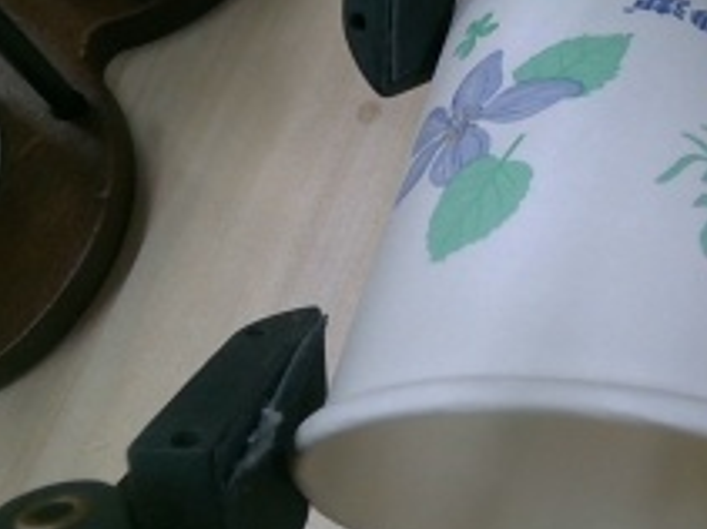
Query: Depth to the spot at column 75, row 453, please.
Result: I'd say 0.167 metres.
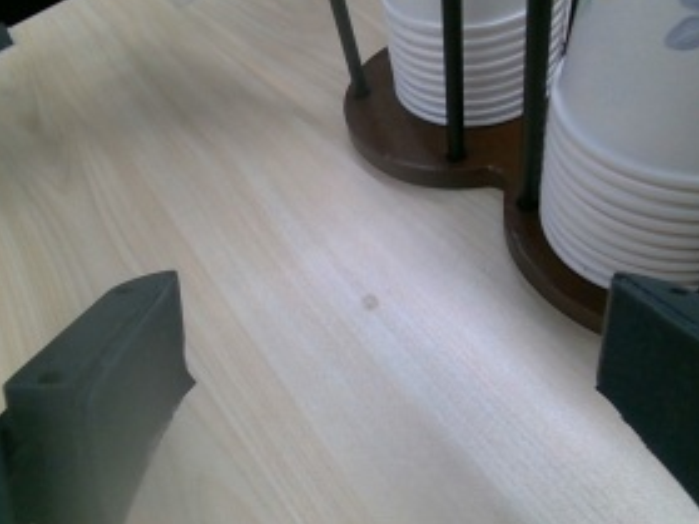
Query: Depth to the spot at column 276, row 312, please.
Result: I'd say 0.207 metres.
